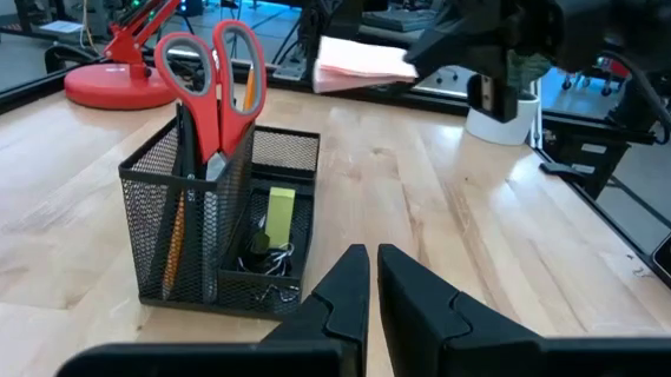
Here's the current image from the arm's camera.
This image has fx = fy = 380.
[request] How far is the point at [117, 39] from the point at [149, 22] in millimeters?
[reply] 48 mm
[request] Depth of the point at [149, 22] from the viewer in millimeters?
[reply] 521 mm
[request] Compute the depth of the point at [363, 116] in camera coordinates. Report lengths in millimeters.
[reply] 619 mm
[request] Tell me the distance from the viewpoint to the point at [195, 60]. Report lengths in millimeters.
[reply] 705 mm
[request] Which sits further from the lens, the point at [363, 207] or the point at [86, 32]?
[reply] the point at [86, 32]
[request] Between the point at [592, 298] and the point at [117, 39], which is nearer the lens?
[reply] the point at [592, 298]
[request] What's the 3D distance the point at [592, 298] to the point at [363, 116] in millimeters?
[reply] 407 mm
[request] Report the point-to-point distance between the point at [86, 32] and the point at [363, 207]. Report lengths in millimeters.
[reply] 4101 mm
